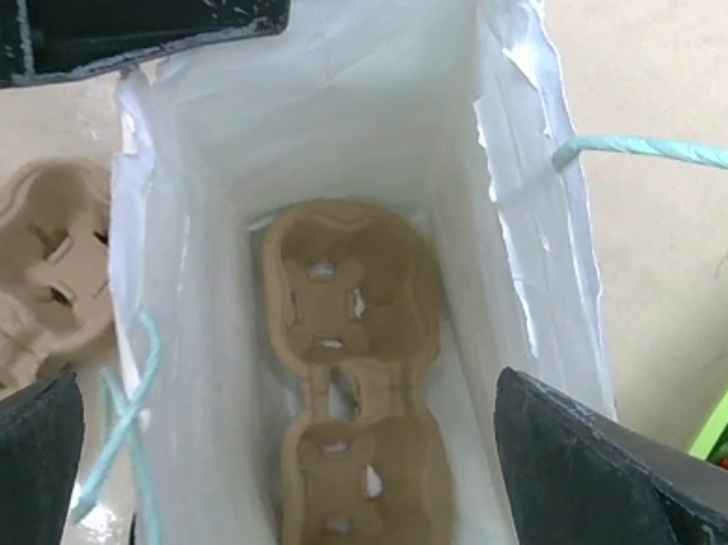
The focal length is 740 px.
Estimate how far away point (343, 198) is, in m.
0.381
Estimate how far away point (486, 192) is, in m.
0.231
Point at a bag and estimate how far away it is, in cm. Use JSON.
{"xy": [404, 93], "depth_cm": 26.4}
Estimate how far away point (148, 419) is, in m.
0.196
